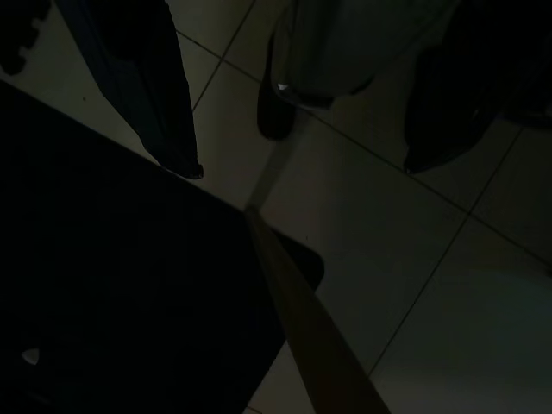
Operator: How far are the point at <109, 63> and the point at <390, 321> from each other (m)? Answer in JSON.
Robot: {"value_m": 0.771}
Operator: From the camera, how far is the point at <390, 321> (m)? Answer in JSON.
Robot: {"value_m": 0.737}
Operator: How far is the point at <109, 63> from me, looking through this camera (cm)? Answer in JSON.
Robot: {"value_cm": 6.6}
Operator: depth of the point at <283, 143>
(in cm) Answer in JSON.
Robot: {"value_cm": 66.9}
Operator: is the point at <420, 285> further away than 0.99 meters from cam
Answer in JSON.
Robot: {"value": false}
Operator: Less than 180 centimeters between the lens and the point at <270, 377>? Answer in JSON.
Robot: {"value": true}
